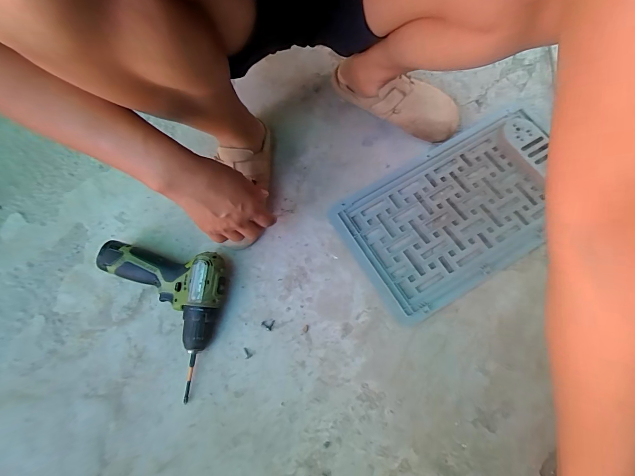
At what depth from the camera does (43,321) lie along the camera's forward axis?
0.48m

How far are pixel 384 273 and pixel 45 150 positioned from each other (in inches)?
27.86

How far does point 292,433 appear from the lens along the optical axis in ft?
1.38

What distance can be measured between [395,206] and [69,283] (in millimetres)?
544

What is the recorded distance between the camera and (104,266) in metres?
0.47

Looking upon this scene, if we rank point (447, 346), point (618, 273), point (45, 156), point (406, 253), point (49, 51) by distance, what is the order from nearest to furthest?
1. point (618, 273)
2. point (49, 51)
3. point (447, 346)
4. point (406, 253)
5. point (45, 156)

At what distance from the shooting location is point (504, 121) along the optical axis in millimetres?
574

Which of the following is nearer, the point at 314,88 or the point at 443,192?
the point at 443,192

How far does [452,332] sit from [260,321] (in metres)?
0.28

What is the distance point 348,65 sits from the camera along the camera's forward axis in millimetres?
552

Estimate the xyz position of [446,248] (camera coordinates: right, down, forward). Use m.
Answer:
(0.203, 0.016, 0.492)

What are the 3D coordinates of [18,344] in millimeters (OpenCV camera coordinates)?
(-440, 157, 462)

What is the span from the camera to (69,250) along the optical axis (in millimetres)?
532

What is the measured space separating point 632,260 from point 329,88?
573 millimetres

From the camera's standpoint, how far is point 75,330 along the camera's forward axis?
1.560 ft

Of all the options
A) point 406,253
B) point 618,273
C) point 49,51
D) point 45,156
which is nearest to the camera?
point 618,273

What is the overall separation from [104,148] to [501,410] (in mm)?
561

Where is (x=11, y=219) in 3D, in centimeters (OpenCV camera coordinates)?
(-53.6, -3.3, 54.9)

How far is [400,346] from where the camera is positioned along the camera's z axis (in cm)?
45.1

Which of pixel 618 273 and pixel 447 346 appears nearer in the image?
pixel 618 273

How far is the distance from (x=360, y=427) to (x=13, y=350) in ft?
1.69

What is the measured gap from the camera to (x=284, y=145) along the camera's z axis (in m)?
0.60
